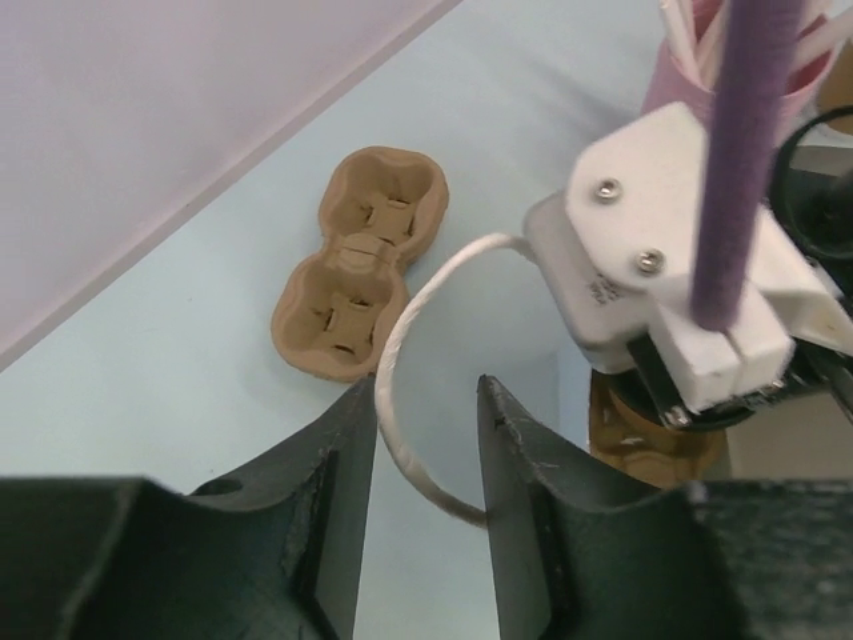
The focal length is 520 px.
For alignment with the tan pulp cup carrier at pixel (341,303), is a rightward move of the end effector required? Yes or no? no
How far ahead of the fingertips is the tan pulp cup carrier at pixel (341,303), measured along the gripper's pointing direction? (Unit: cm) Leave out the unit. 23
